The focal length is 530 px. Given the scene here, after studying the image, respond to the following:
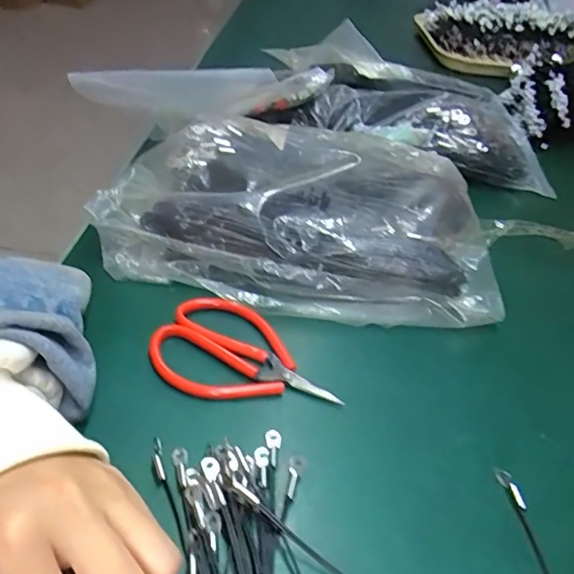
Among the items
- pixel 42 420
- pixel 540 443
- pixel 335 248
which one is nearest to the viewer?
pixel 42 420

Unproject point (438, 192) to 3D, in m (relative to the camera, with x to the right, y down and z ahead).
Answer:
(0.112, -0.070, 0.394)

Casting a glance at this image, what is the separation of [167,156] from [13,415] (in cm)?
24.4

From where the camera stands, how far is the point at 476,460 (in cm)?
29.2

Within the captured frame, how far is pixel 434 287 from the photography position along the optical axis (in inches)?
14.07

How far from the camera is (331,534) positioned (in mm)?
247

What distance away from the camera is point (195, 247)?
0.356 meters

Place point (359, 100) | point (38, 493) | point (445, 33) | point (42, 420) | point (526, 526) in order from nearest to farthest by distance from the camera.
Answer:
1. point (38, 493)
2. point (42, 420)
3. point (526, 526)
4. point (359, 100)
5. point (445, 33)

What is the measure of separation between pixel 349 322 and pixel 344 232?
6.0 centimetres

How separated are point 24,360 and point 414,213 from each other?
261 millimetres

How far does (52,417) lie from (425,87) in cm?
44.0

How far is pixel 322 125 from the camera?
1.566 ft

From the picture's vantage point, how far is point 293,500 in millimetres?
258

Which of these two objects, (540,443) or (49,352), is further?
(540,443)

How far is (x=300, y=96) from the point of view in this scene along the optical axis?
18.18 inches

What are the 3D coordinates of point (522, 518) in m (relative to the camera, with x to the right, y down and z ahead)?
(0.117, 0.115, 0.265)

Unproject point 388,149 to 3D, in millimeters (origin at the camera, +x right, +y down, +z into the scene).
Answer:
(85, -116, 448)

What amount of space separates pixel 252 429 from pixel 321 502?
0.178ft

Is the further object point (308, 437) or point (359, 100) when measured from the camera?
point (359, 100)

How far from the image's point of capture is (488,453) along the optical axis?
11.68 inches

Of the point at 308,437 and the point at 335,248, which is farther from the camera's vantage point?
the point at 335,248

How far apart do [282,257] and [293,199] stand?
41mm

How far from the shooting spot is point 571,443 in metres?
0.299
